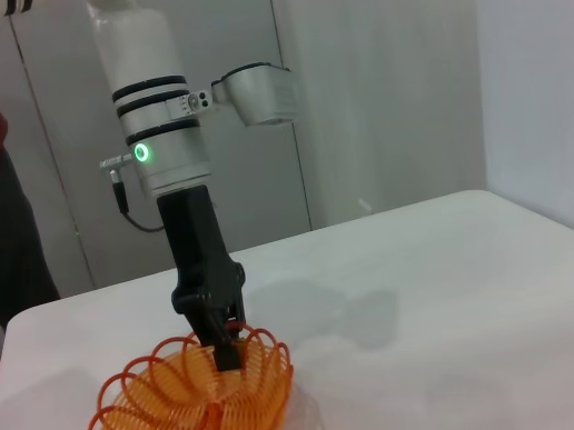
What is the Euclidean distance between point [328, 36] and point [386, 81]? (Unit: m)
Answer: 0.28
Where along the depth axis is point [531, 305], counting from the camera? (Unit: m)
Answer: 0.60
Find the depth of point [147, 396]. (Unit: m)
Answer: 0.49
